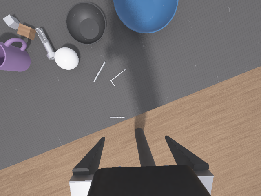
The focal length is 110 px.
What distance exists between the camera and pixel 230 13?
0.396 metres

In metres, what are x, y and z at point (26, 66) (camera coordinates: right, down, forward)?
(-0.346, -0.103, 0.380)

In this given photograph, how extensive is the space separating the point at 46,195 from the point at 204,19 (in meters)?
1.918

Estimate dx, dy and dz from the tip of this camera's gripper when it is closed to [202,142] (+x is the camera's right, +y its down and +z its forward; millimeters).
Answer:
(754, 418, 1054)

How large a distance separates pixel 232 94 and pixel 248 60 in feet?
3.071

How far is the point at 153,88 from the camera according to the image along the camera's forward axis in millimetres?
422

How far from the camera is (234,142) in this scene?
122.7 cm

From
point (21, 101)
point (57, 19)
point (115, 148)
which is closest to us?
point (57, 19)

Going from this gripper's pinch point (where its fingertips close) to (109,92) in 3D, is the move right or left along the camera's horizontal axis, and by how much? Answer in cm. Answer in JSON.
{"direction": "left", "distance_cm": 8.4}

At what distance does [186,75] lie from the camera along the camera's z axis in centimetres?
42.0

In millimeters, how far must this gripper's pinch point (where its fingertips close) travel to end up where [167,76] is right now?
321

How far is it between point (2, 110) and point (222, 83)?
154.7 cm

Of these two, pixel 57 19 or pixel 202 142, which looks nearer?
pixel 57 19

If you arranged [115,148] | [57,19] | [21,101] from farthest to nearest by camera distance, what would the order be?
[115,148] > [21,101] > [57,19]

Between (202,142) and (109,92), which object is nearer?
(109,92)

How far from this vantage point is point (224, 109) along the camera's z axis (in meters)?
1.166

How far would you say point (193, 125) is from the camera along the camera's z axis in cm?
117.6

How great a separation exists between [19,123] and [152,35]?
1.874 feet

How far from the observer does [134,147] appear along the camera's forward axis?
1180mm

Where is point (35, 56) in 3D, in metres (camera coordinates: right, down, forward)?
(-0.320, -0.140, 0.386)

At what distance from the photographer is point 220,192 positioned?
131.2 cm

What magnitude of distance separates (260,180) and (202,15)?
197.9 cm

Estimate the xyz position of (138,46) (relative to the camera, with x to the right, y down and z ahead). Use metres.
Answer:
(0.026, -0.178, 0.397)

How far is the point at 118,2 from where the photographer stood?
1.131 feet

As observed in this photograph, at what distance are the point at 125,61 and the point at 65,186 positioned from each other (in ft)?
4.879

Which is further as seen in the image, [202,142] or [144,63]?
[202,142]

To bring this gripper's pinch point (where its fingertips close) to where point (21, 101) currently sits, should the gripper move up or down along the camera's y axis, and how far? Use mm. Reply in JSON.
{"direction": "up", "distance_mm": 40}
